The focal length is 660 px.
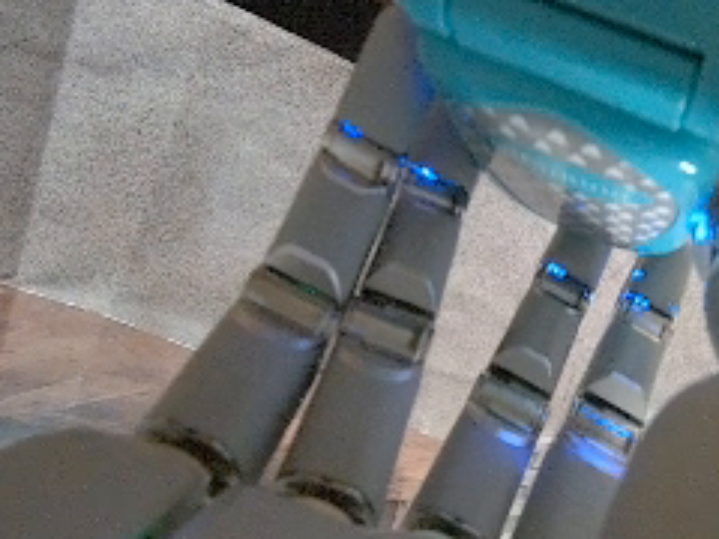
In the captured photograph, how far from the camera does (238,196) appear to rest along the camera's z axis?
0.521m

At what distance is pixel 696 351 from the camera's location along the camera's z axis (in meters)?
0.681

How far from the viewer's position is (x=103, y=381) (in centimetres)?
51.2

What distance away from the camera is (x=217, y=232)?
1.708ft

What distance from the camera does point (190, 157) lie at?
0.509 m

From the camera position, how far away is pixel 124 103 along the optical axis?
49.3cm

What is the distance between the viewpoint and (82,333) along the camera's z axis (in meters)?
0.505

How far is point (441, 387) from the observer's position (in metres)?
0.593

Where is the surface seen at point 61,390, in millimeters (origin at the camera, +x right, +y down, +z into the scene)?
(-185, 78, 506)

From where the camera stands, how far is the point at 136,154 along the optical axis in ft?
1.638

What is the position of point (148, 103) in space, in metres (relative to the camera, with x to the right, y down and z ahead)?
(-0.123, -0.093, 0.496)
